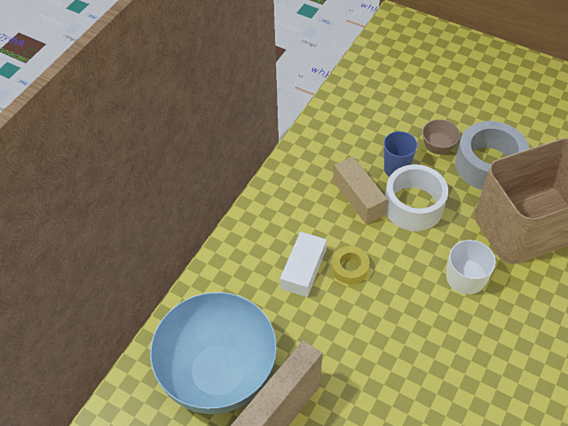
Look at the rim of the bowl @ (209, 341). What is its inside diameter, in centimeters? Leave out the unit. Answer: 16
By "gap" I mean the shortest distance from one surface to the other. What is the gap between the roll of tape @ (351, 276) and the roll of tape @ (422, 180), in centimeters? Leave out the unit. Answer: 8
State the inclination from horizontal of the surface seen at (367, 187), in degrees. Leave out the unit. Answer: 0
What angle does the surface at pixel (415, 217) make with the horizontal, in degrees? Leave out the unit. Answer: 89
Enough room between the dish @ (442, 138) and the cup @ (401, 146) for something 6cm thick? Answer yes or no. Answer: no
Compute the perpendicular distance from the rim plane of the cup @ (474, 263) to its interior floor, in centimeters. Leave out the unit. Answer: 5
